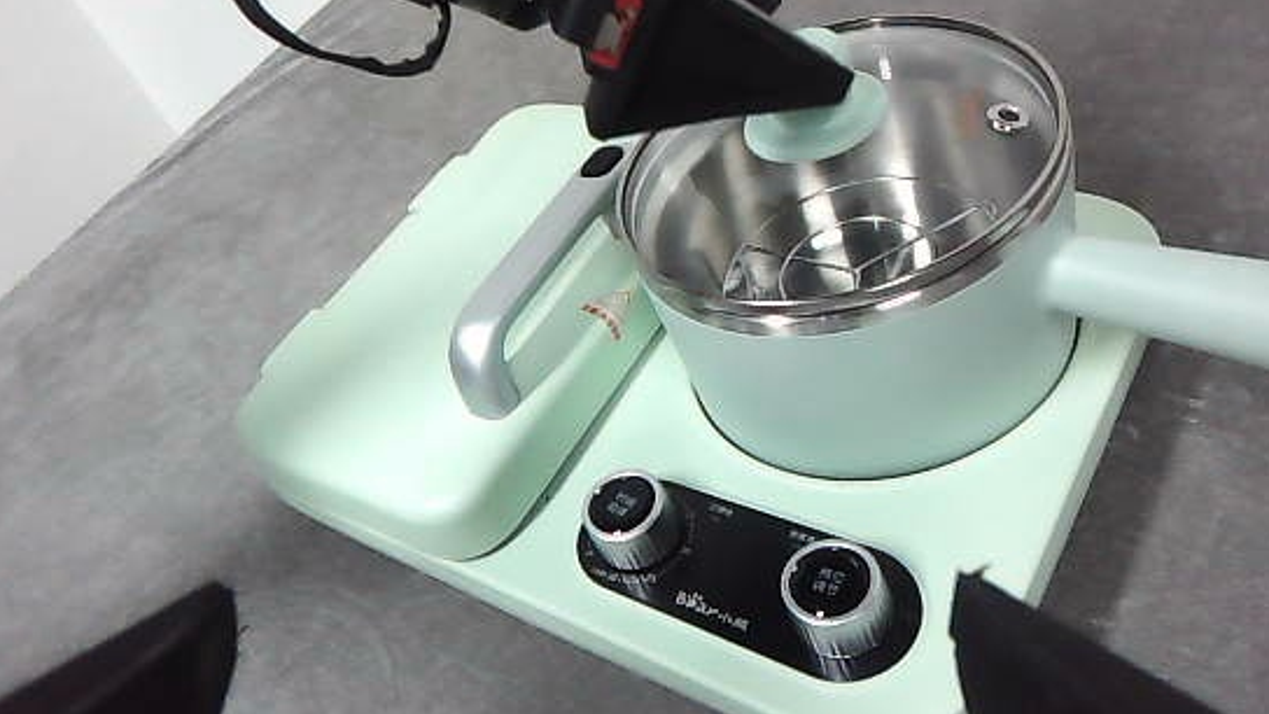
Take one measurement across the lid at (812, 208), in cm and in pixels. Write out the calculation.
Actual span ≈ 15.0 cm
Endpoints: (663, 297), (1048, 68)
Span in pixels = √((1048 - 663)² + (297 - 68)²) = 448 px
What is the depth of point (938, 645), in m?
0.334
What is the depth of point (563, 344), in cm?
44.3
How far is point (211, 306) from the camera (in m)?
0.739
